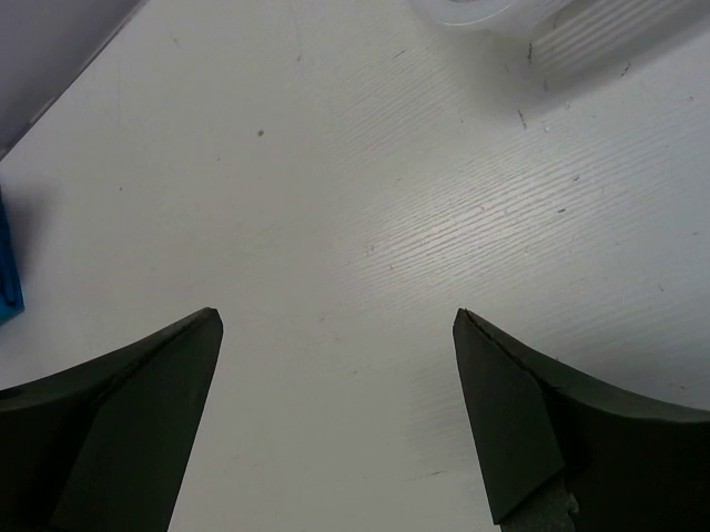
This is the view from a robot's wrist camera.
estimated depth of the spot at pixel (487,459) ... 0.116 m
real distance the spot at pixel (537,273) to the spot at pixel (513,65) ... 0.144 m
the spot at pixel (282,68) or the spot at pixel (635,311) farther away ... the spot at pixel (282,68)
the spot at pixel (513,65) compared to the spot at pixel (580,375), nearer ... the spot at pixel (580,375)
